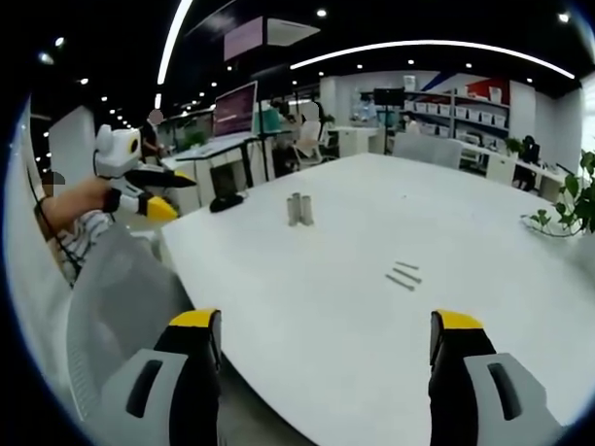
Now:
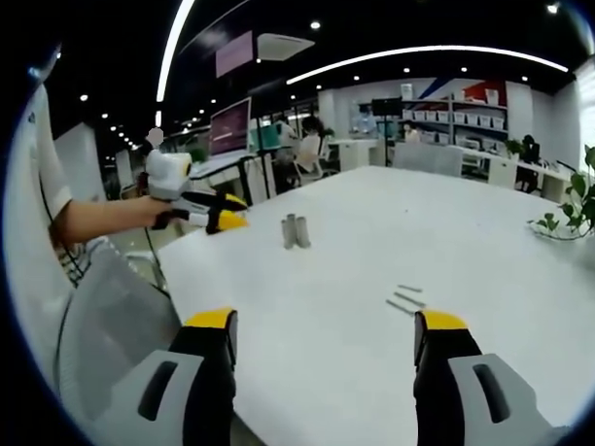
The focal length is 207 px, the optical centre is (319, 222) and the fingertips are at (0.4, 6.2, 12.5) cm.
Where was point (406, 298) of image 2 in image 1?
[404, 274]
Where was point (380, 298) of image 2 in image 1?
[380, 275]
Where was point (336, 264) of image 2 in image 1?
[339, 242]
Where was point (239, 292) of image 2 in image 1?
[244, 267]
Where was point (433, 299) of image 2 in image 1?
[429, 278]
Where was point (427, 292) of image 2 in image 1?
[423, 271]
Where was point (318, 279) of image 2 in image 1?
[321, 255]
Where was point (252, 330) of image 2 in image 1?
[256, 306]
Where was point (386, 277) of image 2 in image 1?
[385, 257]
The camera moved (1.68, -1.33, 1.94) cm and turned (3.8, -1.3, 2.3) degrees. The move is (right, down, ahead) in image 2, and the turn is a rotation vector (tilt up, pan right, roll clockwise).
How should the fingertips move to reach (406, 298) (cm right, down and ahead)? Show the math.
In image 1: (404, 274)
Lens distortion: too large to triangulate
Estimated depth ≈ 27.1 cm
Right of the camera ≈ 12.9 cm
Down from the camera ≈ 11.2 cm
Offset = (right, down, depth) - fingertips = (12.9, 11.2, 27.1) - (0.4, 6.2, 12.5) = (12.5, 5.0, 14.6) cm
Would closing now pinch that exact spot? no
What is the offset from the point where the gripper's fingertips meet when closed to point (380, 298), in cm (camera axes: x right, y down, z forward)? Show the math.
In image 1: (380, 275)
Lens distortion: too large to triangulate
Estimated depth ≈ 28.1 cm
Right of the camera ≈ 9.0 cm
Down from the camera ≈ 11.2 cm
Offset = (right, down, depth) - fingertips = (9.0, 11.2, 28.1) - (0.4, 6.2, 12.5) = (8.6, 5.0, 15.6) cm
Would closing now pinch that exact spot? no
